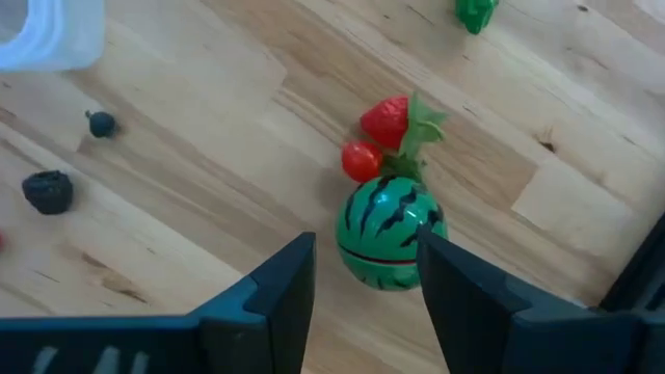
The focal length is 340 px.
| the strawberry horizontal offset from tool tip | 0.017 metres to the right. |
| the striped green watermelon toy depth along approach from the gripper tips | 0.053 metres. |
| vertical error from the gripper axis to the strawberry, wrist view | 0.025 metres up. |
